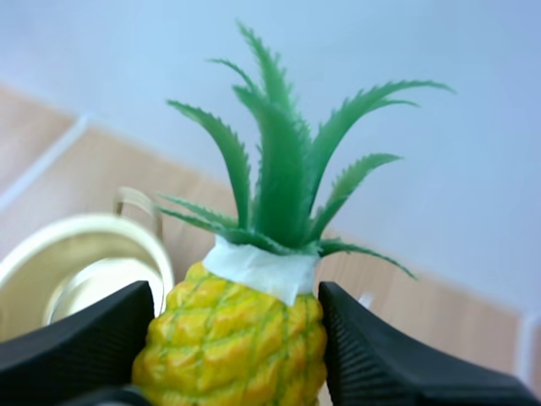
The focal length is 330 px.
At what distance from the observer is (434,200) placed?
30.8 centimetres

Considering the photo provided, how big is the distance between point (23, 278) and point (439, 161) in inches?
15.40

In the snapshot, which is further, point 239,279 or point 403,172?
point 403,172

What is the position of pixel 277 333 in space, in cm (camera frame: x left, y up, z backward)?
(-0.1, -3.5, -9.0)

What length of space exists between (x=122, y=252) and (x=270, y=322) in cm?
27.2

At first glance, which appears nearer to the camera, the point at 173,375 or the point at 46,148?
the point at 173,375

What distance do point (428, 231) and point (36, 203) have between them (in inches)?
19.14

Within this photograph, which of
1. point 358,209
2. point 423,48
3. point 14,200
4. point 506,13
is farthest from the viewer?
point 14,200

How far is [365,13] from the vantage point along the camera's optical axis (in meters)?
0.21

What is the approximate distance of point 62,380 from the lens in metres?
0.07

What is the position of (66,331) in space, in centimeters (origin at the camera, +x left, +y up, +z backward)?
(5.0, -3.0, -7.8)

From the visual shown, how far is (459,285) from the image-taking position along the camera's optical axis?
0.39 m

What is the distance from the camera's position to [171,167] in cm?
46.4

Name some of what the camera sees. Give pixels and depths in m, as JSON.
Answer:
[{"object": "pineapple", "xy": [229, 350], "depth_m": 0.084}]

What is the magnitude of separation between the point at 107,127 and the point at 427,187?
43.4cm

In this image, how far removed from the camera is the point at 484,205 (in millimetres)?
289

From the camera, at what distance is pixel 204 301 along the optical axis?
94 millimetres

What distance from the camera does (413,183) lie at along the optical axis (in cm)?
30.2
